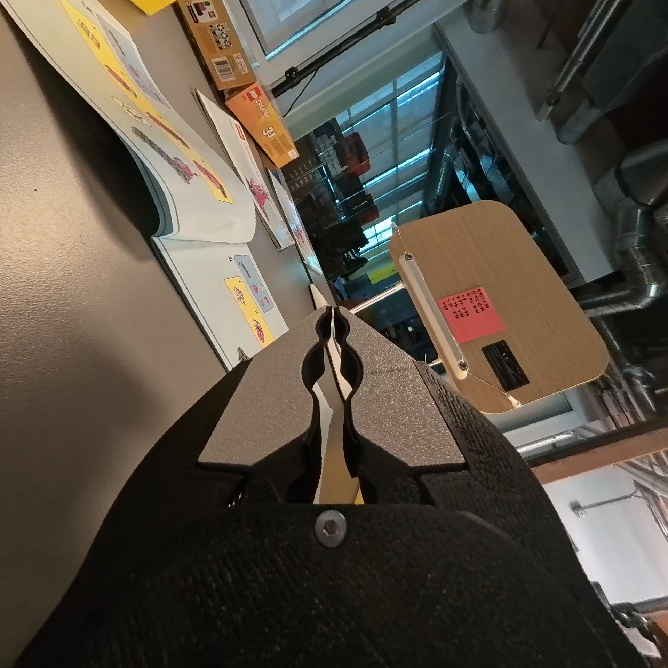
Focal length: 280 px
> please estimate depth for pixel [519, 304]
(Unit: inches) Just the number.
17.4
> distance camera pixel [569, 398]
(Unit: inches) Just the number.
137.3
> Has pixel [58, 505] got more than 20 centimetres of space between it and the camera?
no
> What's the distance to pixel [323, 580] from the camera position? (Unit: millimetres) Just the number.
44
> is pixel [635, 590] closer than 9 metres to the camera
yes
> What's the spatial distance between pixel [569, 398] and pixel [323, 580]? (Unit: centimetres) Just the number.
458.2
